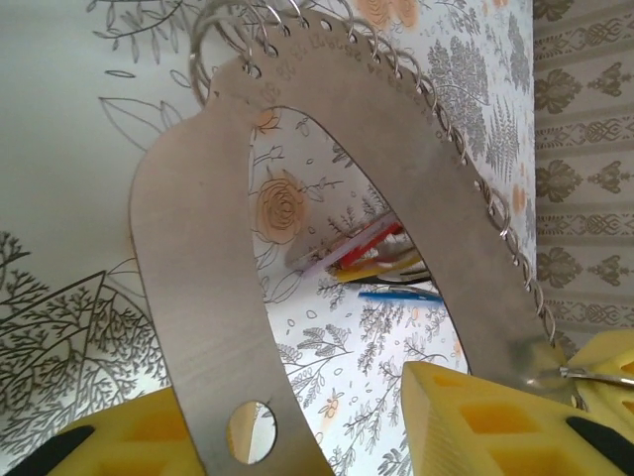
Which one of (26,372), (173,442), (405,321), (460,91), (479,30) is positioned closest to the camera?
(173,442)

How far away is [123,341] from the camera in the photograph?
0.350 feet

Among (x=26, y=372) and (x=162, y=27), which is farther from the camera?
(x=162, y=27)

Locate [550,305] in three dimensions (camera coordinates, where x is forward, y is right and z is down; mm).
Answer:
(643, 387, 113)

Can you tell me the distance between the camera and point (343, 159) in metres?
0.189

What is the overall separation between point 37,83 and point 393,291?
0.189 meters

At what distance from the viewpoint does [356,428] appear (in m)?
0.200

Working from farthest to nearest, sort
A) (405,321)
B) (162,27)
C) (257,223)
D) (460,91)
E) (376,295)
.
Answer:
(460,91)
(405,321)
(376,295)
(257,223)
(162,27)

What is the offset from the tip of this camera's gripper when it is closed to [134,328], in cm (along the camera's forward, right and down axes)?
(1.5, -5.5, -0.9)

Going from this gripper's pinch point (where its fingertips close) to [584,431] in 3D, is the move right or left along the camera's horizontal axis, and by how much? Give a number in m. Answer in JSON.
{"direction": "right", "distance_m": 0.040}

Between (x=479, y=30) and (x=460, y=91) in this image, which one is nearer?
(x=460, y=91)

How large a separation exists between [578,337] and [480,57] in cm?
49.8

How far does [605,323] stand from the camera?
59.8cm

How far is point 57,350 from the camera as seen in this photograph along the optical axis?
0.309 feet

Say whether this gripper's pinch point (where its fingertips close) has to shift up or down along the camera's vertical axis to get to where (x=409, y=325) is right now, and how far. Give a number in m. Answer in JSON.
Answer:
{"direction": "down", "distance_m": 0.022}

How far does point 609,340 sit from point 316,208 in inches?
4.89

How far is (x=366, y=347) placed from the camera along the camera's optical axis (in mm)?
207

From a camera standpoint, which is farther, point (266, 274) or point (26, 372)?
point (266, 274)

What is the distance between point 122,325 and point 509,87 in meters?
0.497

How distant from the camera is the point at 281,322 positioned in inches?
6.14

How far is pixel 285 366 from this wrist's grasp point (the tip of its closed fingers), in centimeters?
6.9

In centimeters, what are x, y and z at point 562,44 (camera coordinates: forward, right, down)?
(59.6, 37.8, -30.3)

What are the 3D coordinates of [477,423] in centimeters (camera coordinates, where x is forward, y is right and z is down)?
(7.3, 3.0, 3.5)

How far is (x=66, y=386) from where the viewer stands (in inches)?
3.77

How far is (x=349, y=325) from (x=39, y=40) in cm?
15.9

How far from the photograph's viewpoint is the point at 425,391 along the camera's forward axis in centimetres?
7.4
